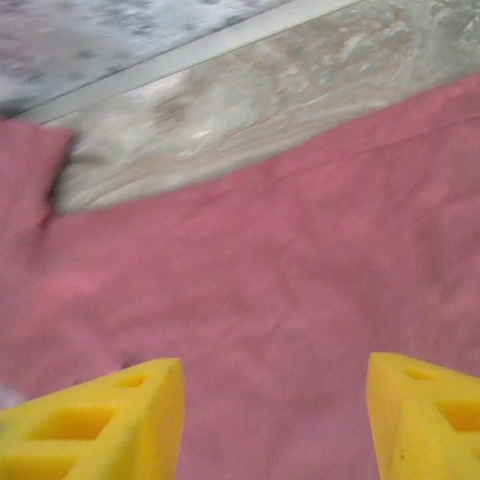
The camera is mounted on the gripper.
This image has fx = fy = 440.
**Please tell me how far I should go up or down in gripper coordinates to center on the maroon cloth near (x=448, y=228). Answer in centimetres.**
3.9 centimetres down.

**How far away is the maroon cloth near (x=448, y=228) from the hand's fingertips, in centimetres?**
17.5 centimetres.

